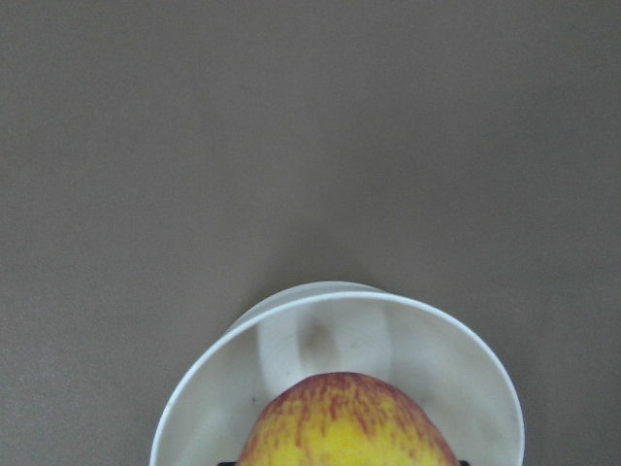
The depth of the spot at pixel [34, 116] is 17.0 centimeters.
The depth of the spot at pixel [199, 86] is 17.3 centimeters.
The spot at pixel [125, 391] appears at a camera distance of 19.2 centimeters.
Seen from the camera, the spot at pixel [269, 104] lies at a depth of 17.6 centimeters.
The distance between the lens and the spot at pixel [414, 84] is 18.1 centimeters.
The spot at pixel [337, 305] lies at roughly 18.2 centimeters from the camera.
